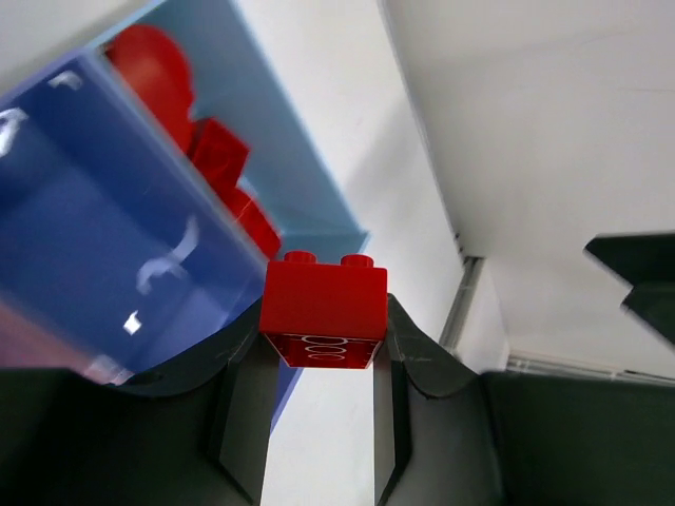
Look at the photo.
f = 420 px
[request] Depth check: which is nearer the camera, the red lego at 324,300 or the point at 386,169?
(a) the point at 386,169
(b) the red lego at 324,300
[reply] (b) the red lego at 324,300
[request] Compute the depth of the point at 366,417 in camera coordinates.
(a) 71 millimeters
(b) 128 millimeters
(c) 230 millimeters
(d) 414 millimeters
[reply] (d) 414 millimeters
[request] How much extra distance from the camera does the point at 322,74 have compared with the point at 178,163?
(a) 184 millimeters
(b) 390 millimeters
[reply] (a) 184 millimeters
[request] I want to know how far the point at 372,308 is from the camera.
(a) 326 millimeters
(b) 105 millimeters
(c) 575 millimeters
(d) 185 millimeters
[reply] (b) 105 millimeters
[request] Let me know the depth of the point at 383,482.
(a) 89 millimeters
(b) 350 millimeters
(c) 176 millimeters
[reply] (a) 89 millimeters
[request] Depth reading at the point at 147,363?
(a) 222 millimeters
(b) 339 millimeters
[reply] (a) 222 millimeters
